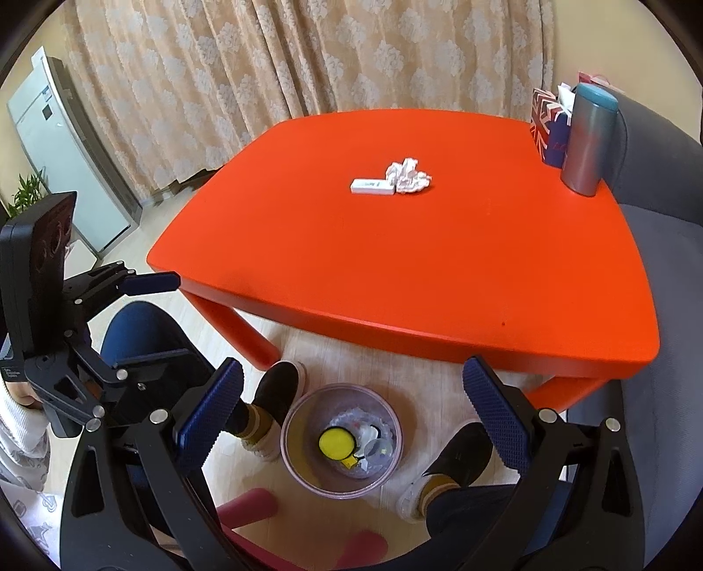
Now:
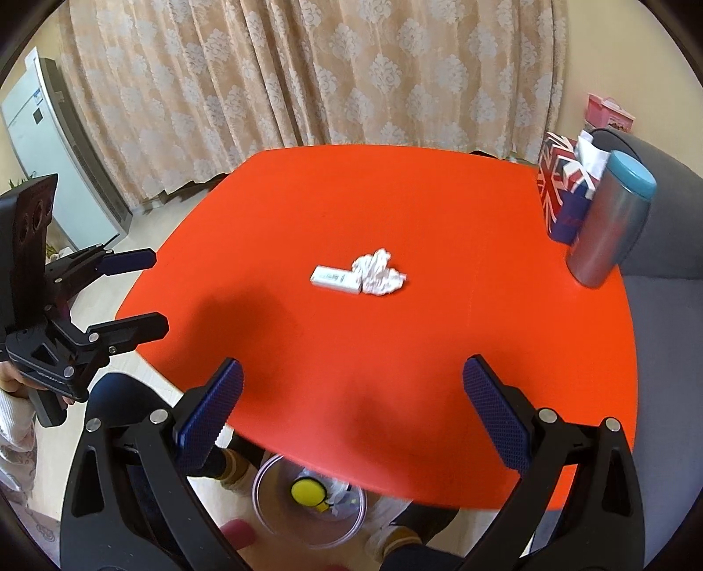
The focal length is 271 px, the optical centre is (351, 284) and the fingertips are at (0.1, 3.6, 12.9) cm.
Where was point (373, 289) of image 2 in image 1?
[405, 187]
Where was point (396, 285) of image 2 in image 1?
[424, 184]
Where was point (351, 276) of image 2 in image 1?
[385, 182]
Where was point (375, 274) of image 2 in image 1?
[406, 173]
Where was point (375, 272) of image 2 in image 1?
[406, 172]
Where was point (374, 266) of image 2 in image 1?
[404, 169]
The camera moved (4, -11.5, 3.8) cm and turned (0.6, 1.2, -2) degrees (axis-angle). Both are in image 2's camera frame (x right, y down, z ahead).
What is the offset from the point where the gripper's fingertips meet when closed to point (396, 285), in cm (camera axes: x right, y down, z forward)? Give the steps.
Match in image 1: (424, 184)
Lens distortion: too large to triangulate
Estimated depth ~ 26.8 cm
Right of the camera = (x - centre x) * depth / focal length = (396 - 351) * 26.8 / 271 = 4.5 cm
Down from the camera = (y - centre y) * depth / focal length = (285 - 284) * 26.8 / 271 = 0.1 cm
Offset = (right, down, depth) - fingertips = (4.5, 0.1, 26.8) - (0.1, 3.6, 12.9) = (4.4, -3.5, 13.9) cm
Would the fingertips close on that exact spot? no
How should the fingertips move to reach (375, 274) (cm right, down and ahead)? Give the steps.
Match in image 1: (406, 173)
Lens distortion: too large to triangulate
Estimated depth ~ 25.9 cm
Right of the camera = (x - centre x) * depth / focal length = (375 - 351) * 25.9 / 271 = 2.3 cm
Down from the camera = (y - centre y) * depth / focal length = (274 - 284) * 25.9 / 271 = -1.0 cm
Offset = (right, down, depth) - fingertips = (2.3, -1.0, 25.9) - (0.1, 3.6, 12.9) = (2.2, -4.6, 13.0) cm
Would the fingertips close on that exact spot? no
